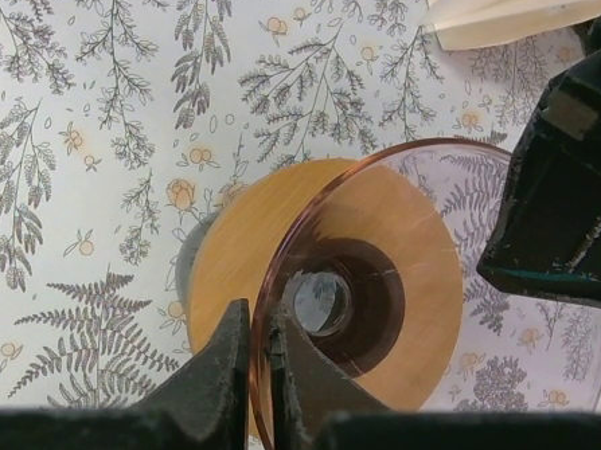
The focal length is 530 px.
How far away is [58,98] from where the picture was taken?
300 mm

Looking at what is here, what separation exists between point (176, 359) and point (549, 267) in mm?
241

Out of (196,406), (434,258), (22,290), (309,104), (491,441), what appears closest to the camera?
(491,441)

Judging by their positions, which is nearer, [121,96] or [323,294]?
[323,294]

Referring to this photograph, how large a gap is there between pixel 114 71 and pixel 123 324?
152 millimetres

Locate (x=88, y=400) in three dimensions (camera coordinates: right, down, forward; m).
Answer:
(-0.129, 0.107, 0.307)

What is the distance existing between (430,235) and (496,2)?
0.791ft

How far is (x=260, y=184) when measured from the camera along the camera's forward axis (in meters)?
0.201

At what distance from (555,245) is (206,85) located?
0.802 ft

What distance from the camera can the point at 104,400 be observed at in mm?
311

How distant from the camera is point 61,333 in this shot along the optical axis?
301mm

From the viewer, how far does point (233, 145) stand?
33.9cm

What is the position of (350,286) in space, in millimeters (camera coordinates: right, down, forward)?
(21, 26, 222)

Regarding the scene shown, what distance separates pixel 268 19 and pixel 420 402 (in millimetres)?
254

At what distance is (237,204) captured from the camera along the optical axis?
197mm

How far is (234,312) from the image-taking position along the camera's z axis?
0.133 meters

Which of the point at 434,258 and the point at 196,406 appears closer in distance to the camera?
the point at 196,406

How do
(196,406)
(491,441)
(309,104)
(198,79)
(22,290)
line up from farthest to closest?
(309,104) → (198,79) → (22,290) → (196,406) → (491,441)

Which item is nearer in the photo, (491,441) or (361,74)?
(491,441)

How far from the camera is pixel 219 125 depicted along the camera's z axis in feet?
1.101

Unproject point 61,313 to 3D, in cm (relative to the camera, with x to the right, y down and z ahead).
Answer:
(-14.2, 5.2, 30.1)

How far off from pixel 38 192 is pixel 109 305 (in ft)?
0.256

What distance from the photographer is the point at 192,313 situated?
190 millimetres
